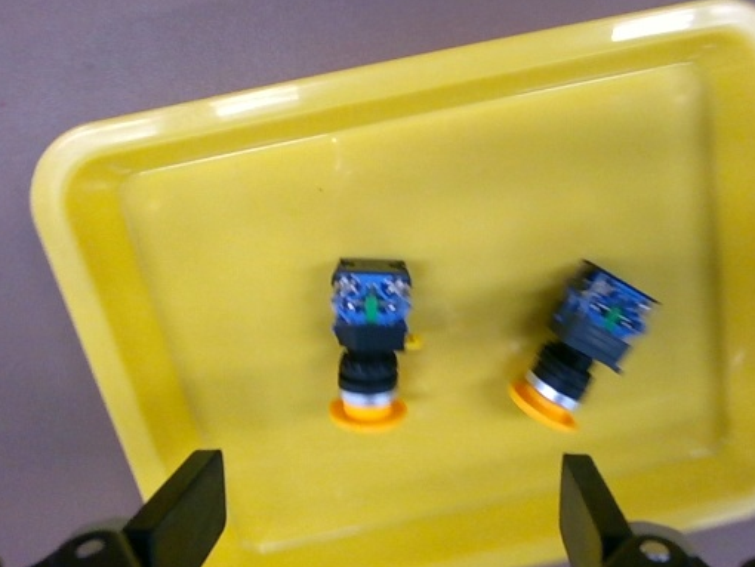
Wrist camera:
Query: If you want to line up with the shallow yellow plastic tray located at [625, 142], is it a left or a right move?
Result: Right.
Query: remaining TCP advance to the shallow yellow plastic tray? Round it.
Result: Approx. 13 cm.
Query: What vertical correction in the tool frame aligns the tool tip with the shallow yellow plastic tray? Round it.
Result: Up 10 cm.
